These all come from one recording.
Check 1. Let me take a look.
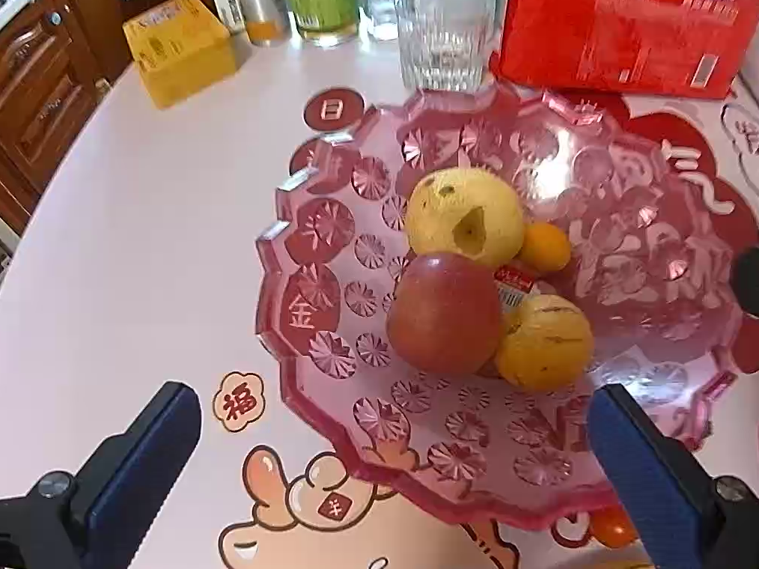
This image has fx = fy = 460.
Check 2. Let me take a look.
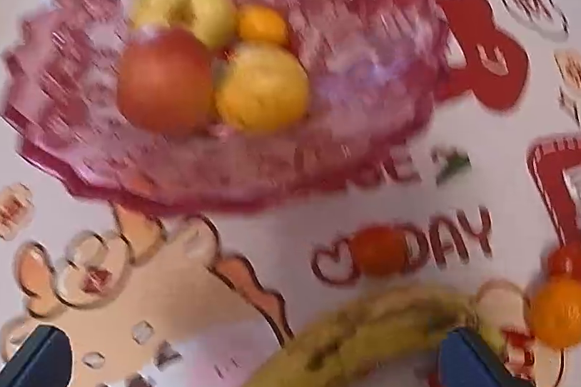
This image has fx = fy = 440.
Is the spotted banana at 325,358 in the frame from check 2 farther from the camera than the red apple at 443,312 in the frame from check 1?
No.
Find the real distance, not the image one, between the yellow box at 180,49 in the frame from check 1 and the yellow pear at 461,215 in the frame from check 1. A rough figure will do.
About 0.36 meters.
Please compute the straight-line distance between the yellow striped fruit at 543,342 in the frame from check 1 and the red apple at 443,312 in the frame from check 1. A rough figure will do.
About 0.05 meters.
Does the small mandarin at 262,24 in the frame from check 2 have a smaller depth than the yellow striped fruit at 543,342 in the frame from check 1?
No.
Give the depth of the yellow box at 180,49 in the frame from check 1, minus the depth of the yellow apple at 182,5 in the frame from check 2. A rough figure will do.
0.15 meters.
